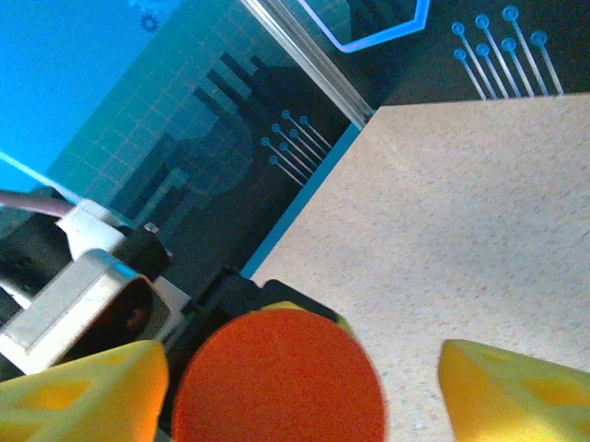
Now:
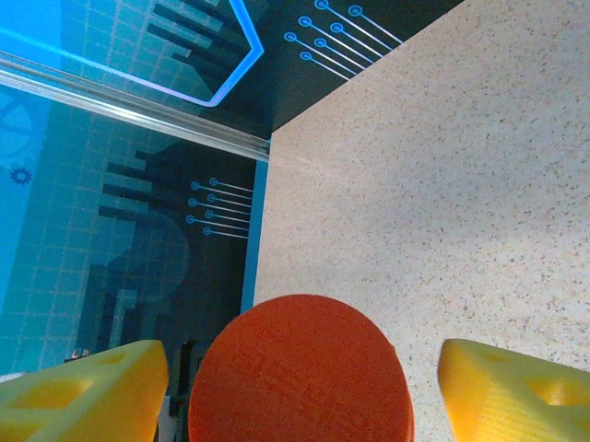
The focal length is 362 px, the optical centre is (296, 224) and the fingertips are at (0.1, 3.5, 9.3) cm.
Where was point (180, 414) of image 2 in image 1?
[189, 317]
